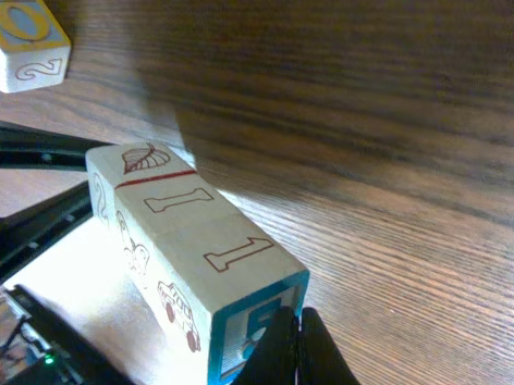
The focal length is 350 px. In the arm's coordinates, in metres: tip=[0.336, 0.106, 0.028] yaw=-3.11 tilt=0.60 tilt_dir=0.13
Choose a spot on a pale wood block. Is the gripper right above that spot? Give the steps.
Pale wood block: at (216, 275)
Going straight down, the gripper lands at: (356, 252)
Error right in the image ≈ -0.014 m
Error up in the image ≈ 0.018 m, after correcting for the viewing angle (in raw pixels, the point is below the landing spot)
Image right, in the arm's axes = (cos(yaw), sin(yaw)) = (cos(-3.11), sin(-3.11)) = (-1.000, -0.032)
Image up, in the arm's axes = (-sin(yaw), cos(yaw)) = (0.032, -1.000)
Move = error right × image right + error up × image up = -0.014 × (-1.000, -0.032) + 0.018 × (0.032, -1.000) = (0.015, -0.018) m
Goal = tip + move = (0.336, 0.106) + (0.015, -0.018) = (0.351, 0.088) m
Distance to move = √(0.015² + (-0.018)²) = 0.023 m
Lined up (within 0.02 m)? 0.023 ≥ 0.02, so no
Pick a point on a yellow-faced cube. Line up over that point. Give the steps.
Yellow-faced cube: at (17, 41)
Going straight down, the gripper lands at: (356, 252)
Error right in the image ≈ -0.160 m
Error up in the image ≈ 0.061 m
Image right, in the arm's axes = (cos(yaw), sin(yaw)) = (cos(-3.11), sin(-3.11)) = (-1.000, -0.032)
Image up, in the arm's axes = (-sin(yaw), cos(yaw)) = (0.032, -1.000)
Move = error right × image right + error up × image up = -0.160 × (-1.000, -0.032) + 0.061 × (0.032, -1.000) = (0.162, -0.056) m
Goal = tip + move = (0.336, 0.106) + (0.162, -0.056) = (0.498, 0.050) m
Distance to move = √(0.162² + (-0.056)²) = 0.171 m
Lined up already (within 0.02 m)? 0.171 ≥ 0.02, so no
